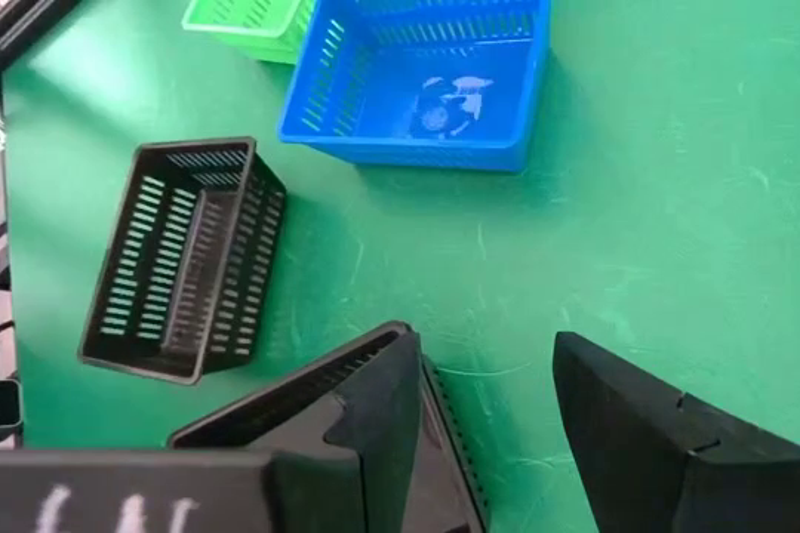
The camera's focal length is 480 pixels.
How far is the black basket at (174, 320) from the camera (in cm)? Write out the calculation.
True span ≈ 11.2 cm
Edges: (113, 238), (270, 274)
Apparent span = √((270 − 113)² + (274 − 238)²) = 161 px
Distance from the camera = focal length × true span / apparent span = 480 × 11.2 / 161 = 33.4 cm
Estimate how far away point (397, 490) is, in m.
0.080
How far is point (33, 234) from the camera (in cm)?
46.3
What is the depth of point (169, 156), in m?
0.339
